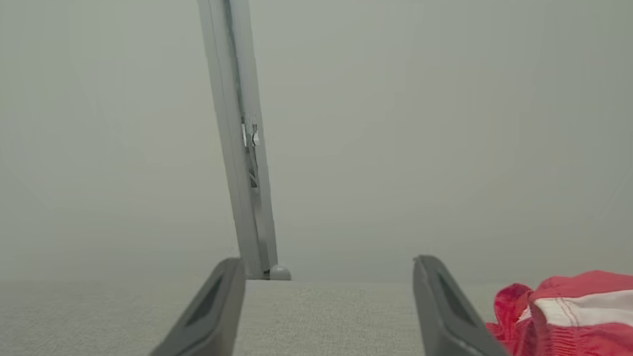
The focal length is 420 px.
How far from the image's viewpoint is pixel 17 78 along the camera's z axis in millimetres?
758

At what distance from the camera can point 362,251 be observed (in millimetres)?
728

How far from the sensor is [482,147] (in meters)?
0.651

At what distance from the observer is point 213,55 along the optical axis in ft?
2.286

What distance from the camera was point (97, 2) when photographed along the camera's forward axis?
27.81 inches

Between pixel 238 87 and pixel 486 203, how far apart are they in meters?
0.445

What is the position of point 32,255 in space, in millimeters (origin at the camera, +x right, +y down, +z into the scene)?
(-582, 159, 842)

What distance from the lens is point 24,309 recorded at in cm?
44.6

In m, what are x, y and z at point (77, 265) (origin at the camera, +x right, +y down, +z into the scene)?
(-0.484, 0.177, 0.830)

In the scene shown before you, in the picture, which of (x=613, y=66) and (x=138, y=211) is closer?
(x=613, y=66)

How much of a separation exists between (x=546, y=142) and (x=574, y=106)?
0.197ft

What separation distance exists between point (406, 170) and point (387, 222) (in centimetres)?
9.5

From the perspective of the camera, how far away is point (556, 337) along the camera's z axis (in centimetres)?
24.2

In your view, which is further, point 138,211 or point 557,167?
point 138,211

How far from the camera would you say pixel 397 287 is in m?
0.433

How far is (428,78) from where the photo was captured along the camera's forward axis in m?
0.646

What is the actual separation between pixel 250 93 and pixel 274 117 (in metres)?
0.053

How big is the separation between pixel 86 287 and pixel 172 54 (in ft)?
1.291

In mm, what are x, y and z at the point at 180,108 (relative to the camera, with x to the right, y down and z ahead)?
(-228, -114, 722)

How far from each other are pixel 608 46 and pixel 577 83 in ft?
0.192
